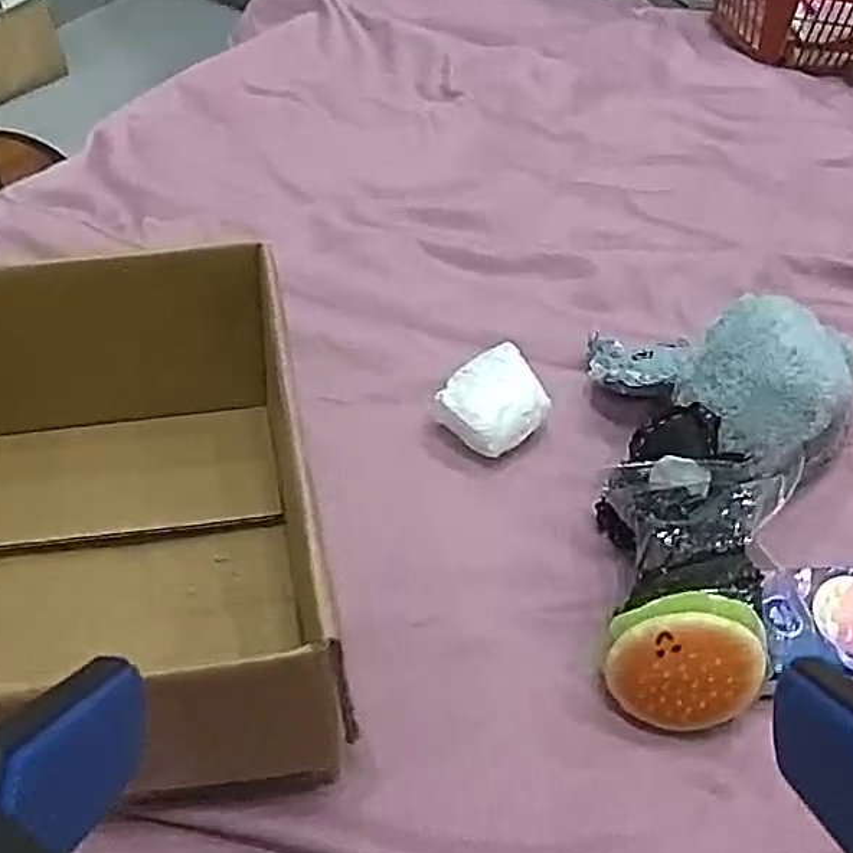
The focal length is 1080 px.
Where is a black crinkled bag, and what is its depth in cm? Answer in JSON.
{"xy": [675, 506], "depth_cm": 40.7}
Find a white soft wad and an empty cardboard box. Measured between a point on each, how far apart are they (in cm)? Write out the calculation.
White soft wad: pixel (493, 398), depth ≈ 46.4 cm
Empty cardboard box: pixel (98, 549), depth ≈ 42.0 cm
Gap in the image plane ≈ 17.3 cm
Depth gap = 46.4 - 42.0 = 4.4 cm
Total distance = √(gap in the image plane² + depth gap²) = √(17.3² + 4.4²) = 17.9 cm
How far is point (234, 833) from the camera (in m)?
0.344
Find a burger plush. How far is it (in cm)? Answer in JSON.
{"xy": [683, 662], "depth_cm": 36.0}
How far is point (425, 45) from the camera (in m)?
0.672
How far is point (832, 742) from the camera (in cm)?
12.0
